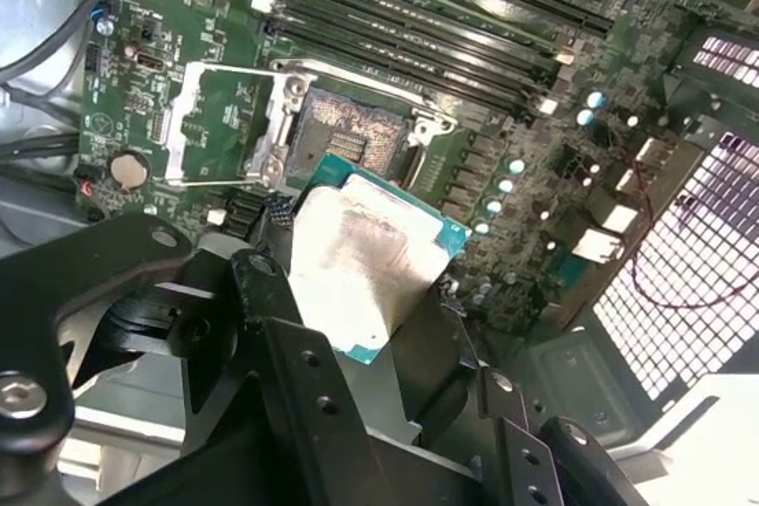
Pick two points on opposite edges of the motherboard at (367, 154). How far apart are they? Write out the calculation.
True size: about 32.1 cm
Edge pixels: (80, 154), (670, 154)
Size in pixels = 670 - 80 = 590 px
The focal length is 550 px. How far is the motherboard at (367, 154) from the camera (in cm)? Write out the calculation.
Depth = focal length * true size / size in pixels = 550 * 32.1 / 590 = 29.9 cm
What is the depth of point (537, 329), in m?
0.352
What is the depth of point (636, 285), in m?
0.286
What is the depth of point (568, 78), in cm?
27.0
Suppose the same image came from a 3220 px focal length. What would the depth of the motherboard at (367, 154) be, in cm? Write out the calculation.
Depth = focal length * true size / size in pixels = 3220 * 32.1 / 590 = 175.2 cm
